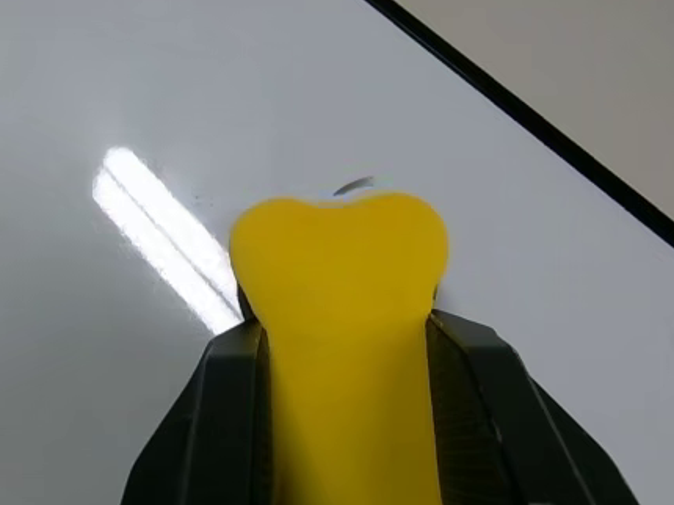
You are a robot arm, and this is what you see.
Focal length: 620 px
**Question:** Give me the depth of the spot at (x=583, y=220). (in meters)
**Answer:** 0.128

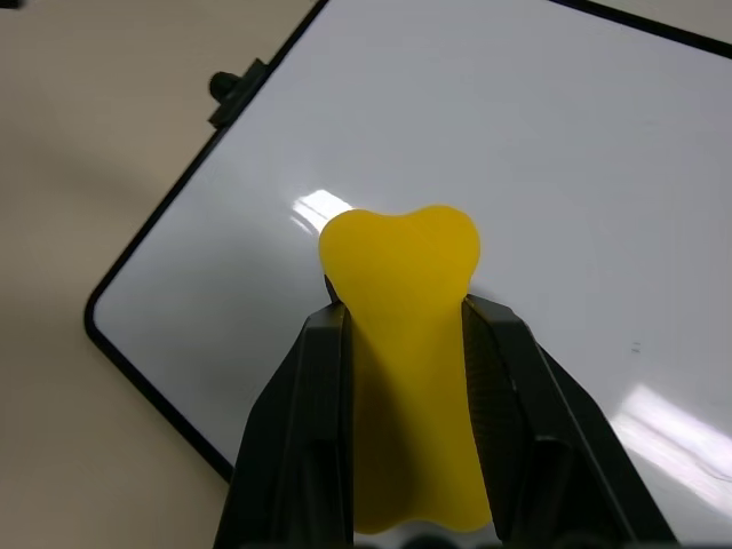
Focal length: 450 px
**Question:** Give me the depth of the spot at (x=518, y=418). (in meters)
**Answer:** 0.064

